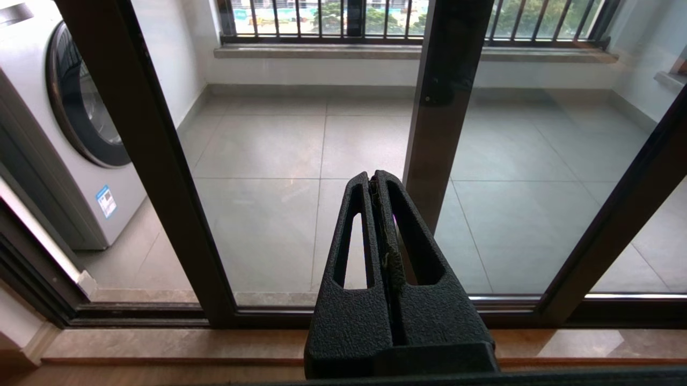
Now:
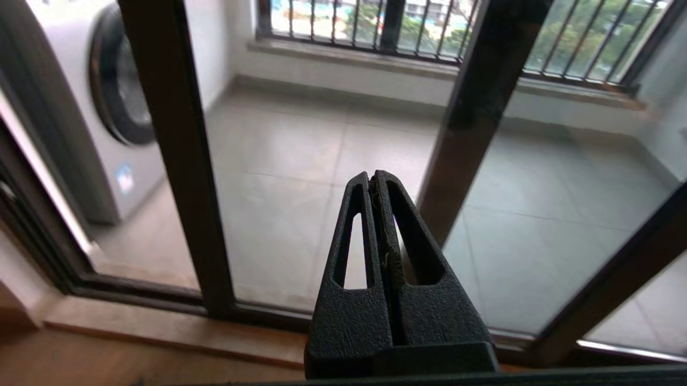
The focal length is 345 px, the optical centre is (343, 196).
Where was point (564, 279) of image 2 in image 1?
[560, 239]
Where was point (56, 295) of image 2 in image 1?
[51, 330]
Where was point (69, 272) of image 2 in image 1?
[62, 305]
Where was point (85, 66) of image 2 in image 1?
[45, 94]
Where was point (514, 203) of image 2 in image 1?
[503, 171]
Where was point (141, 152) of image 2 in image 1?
[120, 172]
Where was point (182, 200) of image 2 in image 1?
[167, 214]
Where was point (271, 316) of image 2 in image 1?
[276, 318]
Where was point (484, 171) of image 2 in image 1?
[469, 143]
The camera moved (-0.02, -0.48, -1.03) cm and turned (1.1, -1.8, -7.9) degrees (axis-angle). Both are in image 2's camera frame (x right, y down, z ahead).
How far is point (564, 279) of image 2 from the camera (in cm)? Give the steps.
Same point in image 1: (560, 239)
Lens distortion: small
Without the rotation = (560, 239) rotated by (-1.1, 1.8, 7.9) degrees = (567, 278)
Shift in x = 567 - 564 = 3 px, too small to triangulate
Depth by eye ≈ 71.0 cm
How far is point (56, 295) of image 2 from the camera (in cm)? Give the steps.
Same point in image 1: (51, 330)
Lens distortion: small
Without the rotation = (51, 330) rotated by (-1.1, 1.8, 7.9) degrees = (52, 294)
Shift in x = 52 - 56 = -4 px, too small to triangulate
Depth by eye ≈ 95.1 cm
